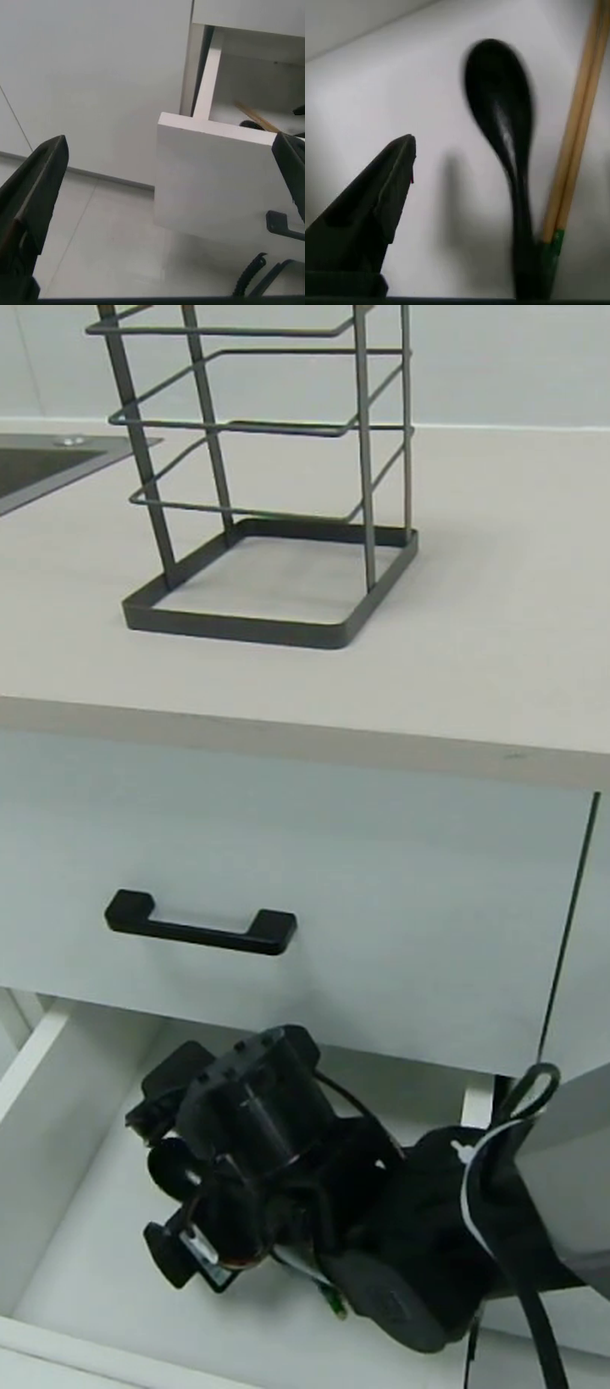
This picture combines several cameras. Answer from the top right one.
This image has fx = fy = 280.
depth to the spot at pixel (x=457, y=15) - 0.188 metres
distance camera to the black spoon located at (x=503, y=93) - 0.166 metres
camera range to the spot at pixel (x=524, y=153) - 0.169 metres
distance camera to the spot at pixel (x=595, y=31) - 0.175 metres
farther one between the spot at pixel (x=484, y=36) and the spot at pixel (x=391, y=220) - the spot at pixel (x=484, y=36)
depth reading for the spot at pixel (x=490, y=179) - 0.175 metres
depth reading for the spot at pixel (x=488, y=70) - 0.168 metres
